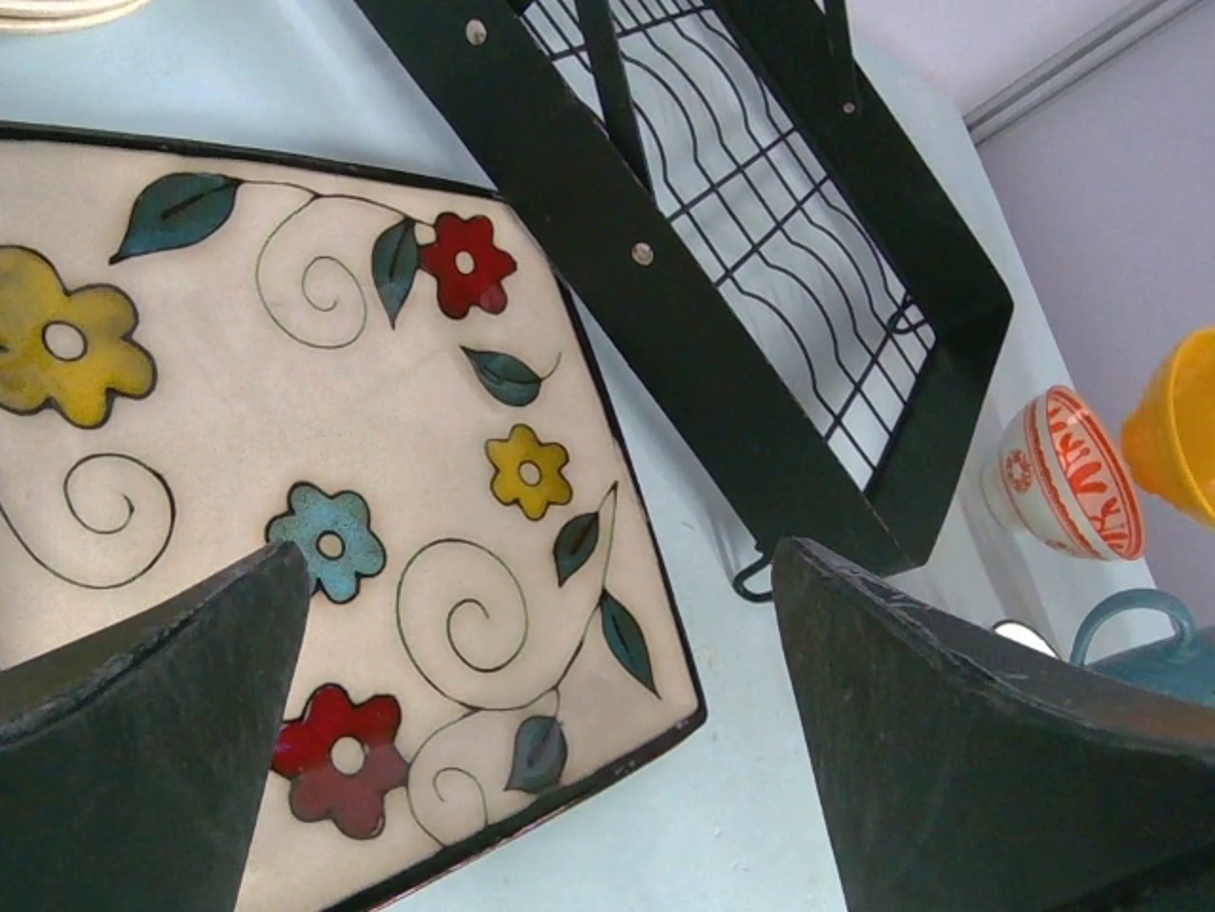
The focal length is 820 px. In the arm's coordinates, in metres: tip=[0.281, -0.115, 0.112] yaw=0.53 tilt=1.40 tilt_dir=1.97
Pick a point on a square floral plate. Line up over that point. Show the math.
Square floral plate: at (234, 350)
Spot straight below the gripper: (326, 660)
Gap right in the image ≈ -0.039 m
Gap up in the image ≈ 0.084 m
Image right, in the arm's axes = (cos(yaw), sin(yaw)) = (cos(0.53), sin(0.53)) = (0.863, 0.506)
Image up, in the arm's axes = (-sin(yaw), cos(yaw)) = (-0.506, 0.863)
Move = gap right * image right + gap up * image up = -0.039 * (0.863, 0.506) + 0.084 * (-0.506, 0.863) = (-0.076, 0.053) m
Target = tip + move = (0.281, -0.115) + (-0.076, 0.053) = (0.205, -0.062) m
Distance to move = sqrt((-0.076)^2 + 0.053^2) = 0.093 m
Already lined up (within 0.02 m)? 0.093 >= 0.02, so no
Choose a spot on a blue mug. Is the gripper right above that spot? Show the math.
Blue mug: at (1212, 665)
Spot straight below the gripper: (326, 660)
Gap right in the image ≈ 0.424 m
Gap up in the image ≈ 0.037 m
Image right, in the arm's axes = (cos(yaw), sin(yaw)) = (cos(0.53), sin(0.53)) = (0.863, 0.506)
Image up, in the arm's axes = (-sin(yaw), cos(yaw)) = (-0.506, 0.863)
Move = gap right * image right + gap up * image up = 0.424 * (0.863, 0.506) + 0.037 * (-0.506, 0.863) = (0.347, 0.246) m
Target = tip + move = (0.281, -0.115) + (0.347, 0.246) = (0.628, 0.131) m
Distance to move = sqrt(0.347^2 + 0.246^2) = 0.425 m
Lined up (within 0.02 m)? 0.425 >= 0.02, so no
